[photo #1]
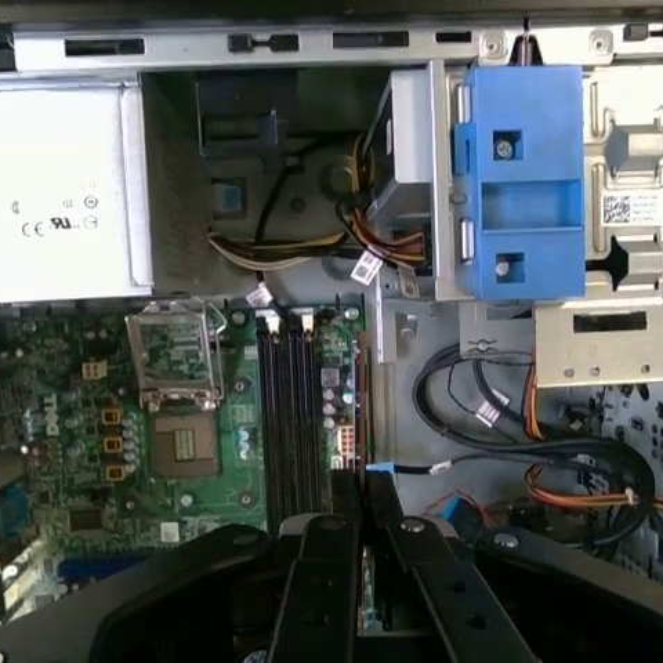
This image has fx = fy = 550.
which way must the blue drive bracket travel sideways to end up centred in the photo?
Left
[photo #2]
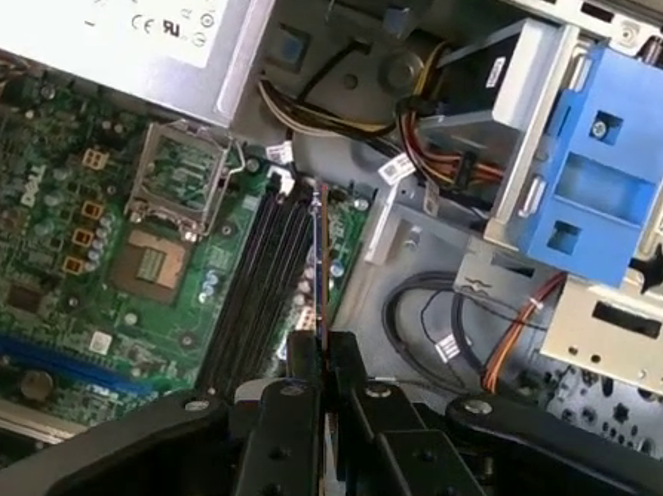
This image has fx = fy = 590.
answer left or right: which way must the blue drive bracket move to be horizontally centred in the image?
Left
